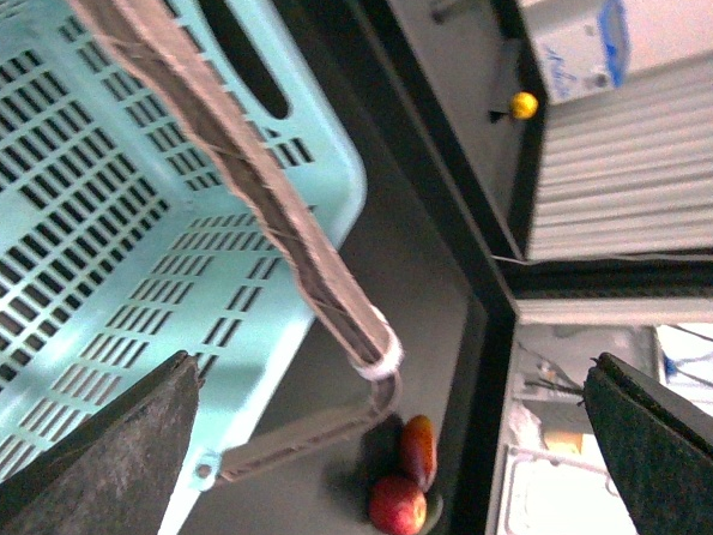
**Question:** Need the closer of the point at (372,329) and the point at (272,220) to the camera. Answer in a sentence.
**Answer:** The point at (272,220) is closer.

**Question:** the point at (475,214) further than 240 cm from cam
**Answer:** No.

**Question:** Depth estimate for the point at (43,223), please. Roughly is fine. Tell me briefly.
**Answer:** Roughly 37 cm.

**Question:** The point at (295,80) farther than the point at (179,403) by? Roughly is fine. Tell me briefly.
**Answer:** Around 27 cm, I think.

